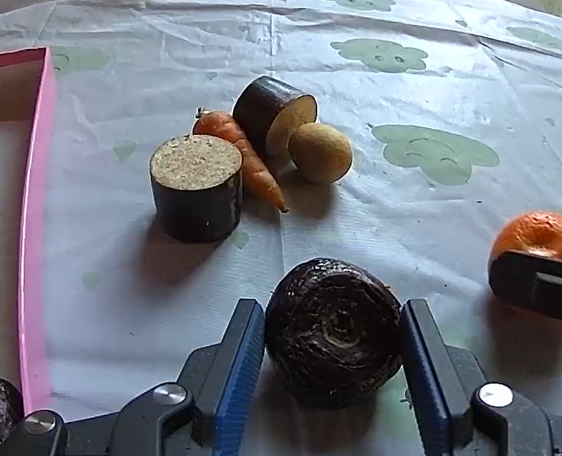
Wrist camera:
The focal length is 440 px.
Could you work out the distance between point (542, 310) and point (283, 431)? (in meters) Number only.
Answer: 0.089
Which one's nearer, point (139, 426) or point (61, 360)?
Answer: point (139, 426)
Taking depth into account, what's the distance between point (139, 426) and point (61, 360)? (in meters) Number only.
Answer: 0.074
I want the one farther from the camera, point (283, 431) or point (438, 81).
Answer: point (438, 81)
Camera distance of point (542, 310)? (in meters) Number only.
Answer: 0.120
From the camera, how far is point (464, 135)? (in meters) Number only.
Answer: 0.227
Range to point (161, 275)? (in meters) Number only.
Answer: 0.155
